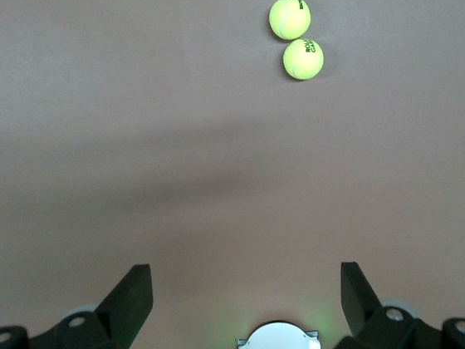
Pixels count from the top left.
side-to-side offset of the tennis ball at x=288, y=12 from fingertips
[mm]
right: 47mm

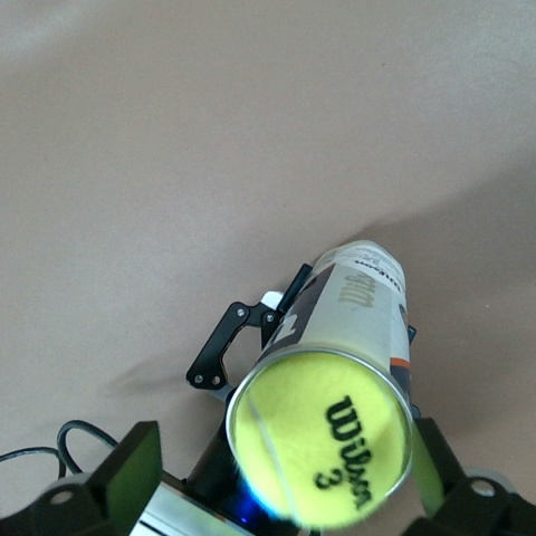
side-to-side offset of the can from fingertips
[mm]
right: 26mm

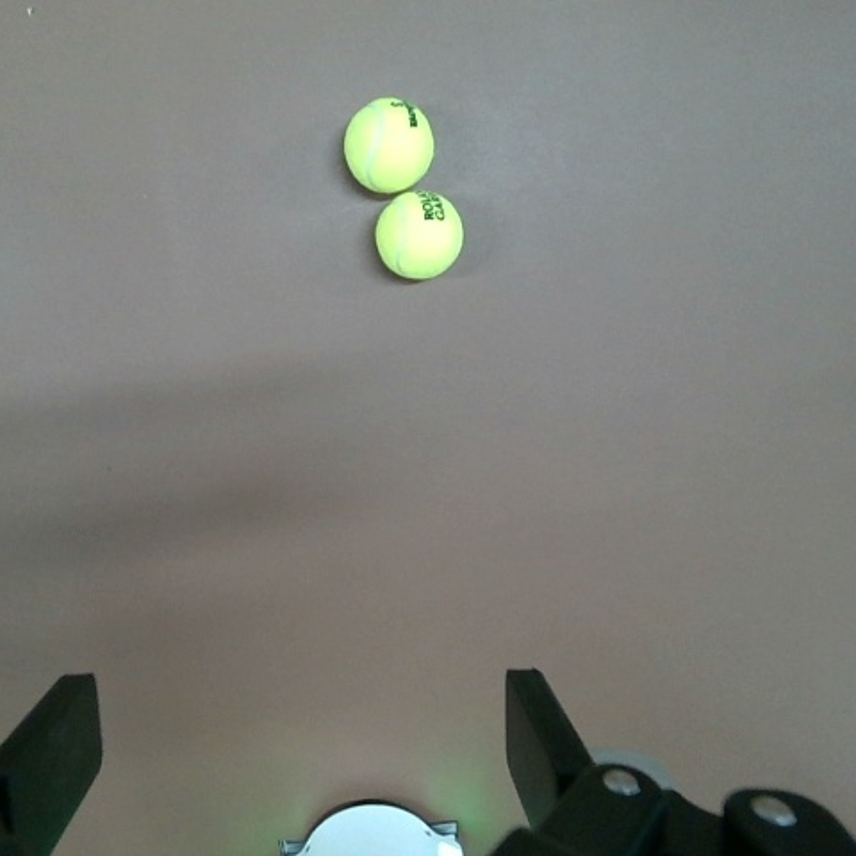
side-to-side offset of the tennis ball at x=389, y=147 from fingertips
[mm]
right: 44mm

